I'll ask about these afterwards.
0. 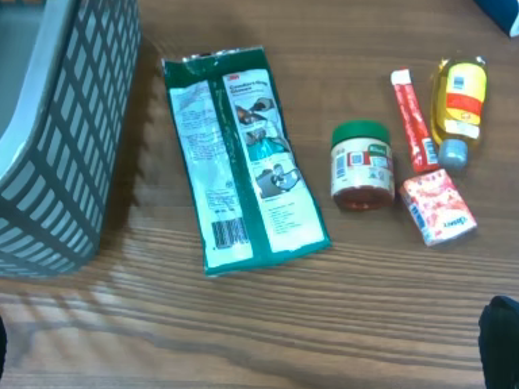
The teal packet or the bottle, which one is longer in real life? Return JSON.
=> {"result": "teal packet"}
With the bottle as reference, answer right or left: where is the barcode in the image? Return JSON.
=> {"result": "left"}
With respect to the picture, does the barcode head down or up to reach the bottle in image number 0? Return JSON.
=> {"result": "up"}
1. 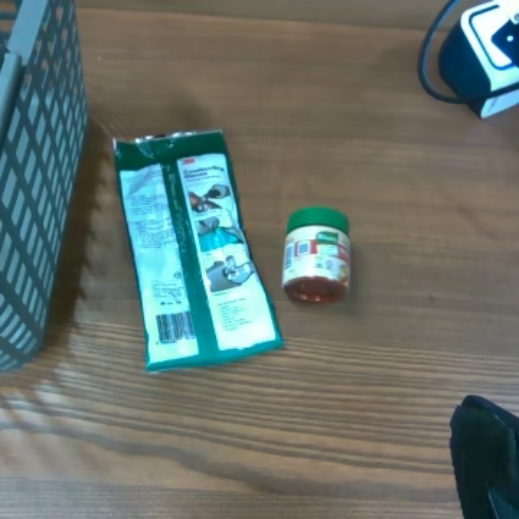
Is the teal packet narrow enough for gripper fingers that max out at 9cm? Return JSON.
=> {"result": false}
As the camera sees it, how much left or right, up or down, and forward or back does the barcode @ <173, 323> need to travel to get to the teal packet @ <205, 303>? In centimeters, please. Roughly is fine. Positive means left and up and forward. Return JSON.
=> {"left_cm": -3, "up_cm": 2, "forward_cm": 1}
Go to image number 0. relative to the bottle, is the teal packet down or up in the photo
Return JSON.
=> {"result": "down"}
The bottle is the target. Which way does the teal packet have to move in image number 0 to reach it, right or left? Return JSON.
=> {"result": "right"}
